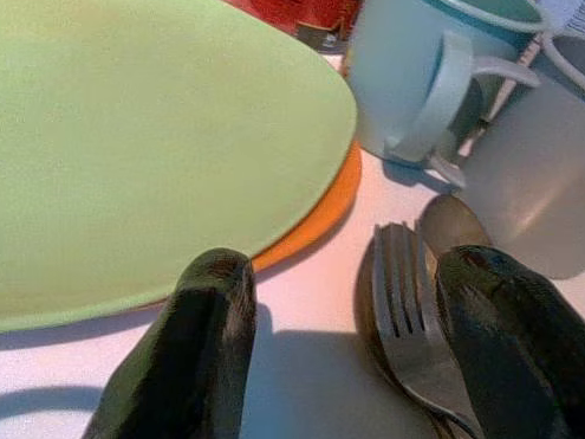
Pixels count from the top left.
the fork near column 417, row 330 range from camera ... 0.15 meters
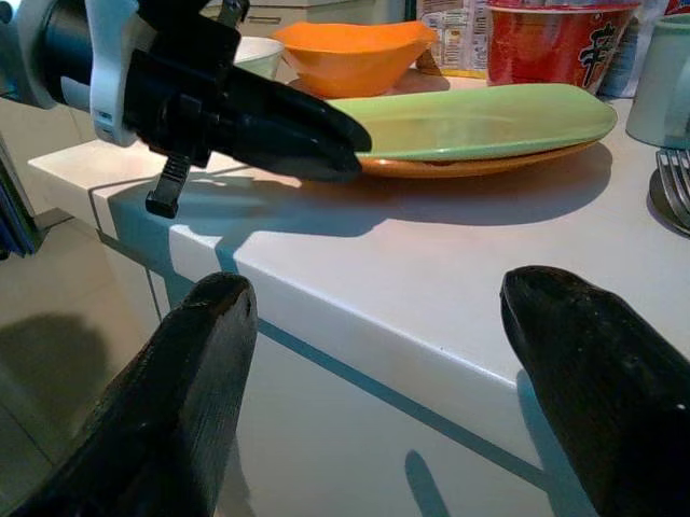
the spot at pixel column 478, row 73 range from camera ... 0.53 meters
